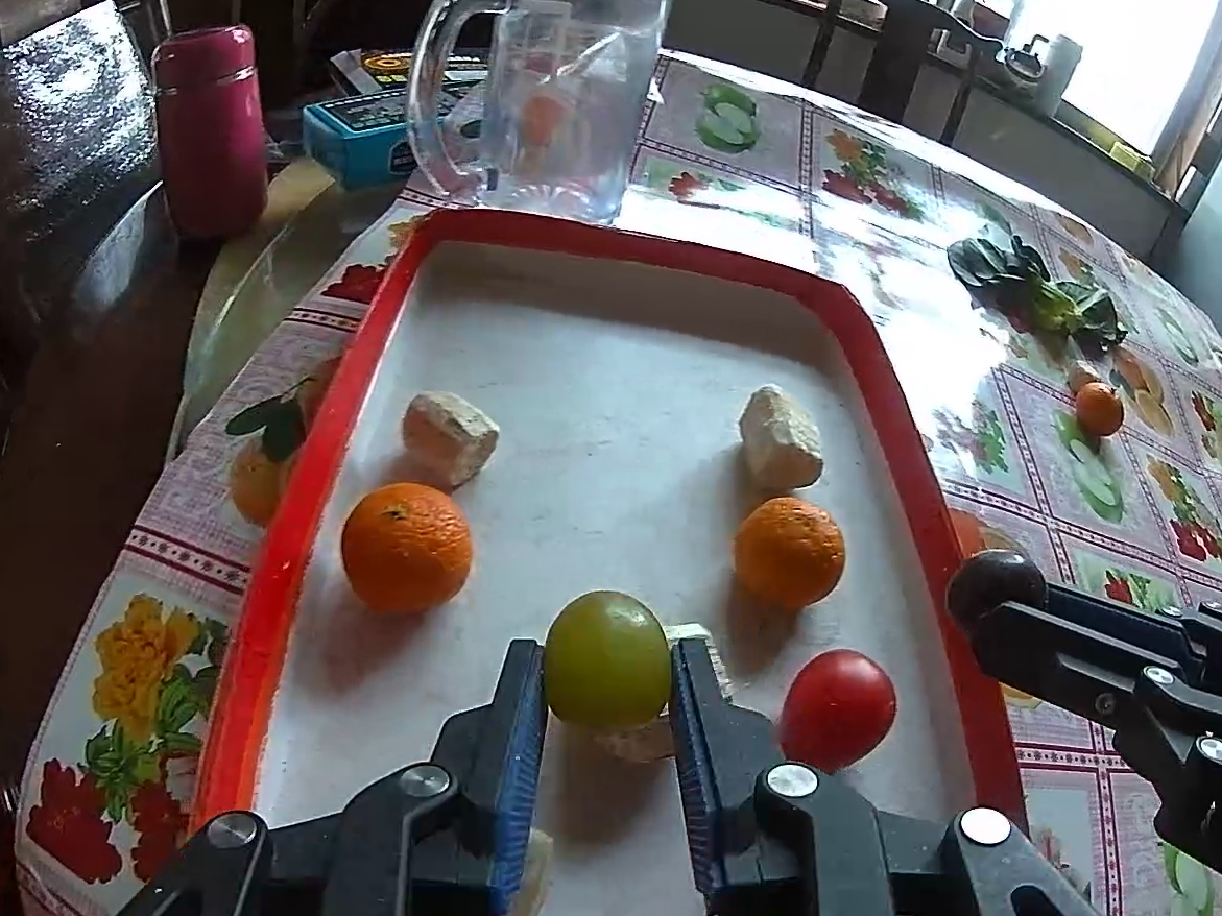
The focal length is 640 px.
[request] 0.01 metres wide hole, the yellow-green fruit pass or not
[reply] No.
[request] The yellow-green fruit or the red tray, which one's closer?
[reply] The yellow-green fruit.
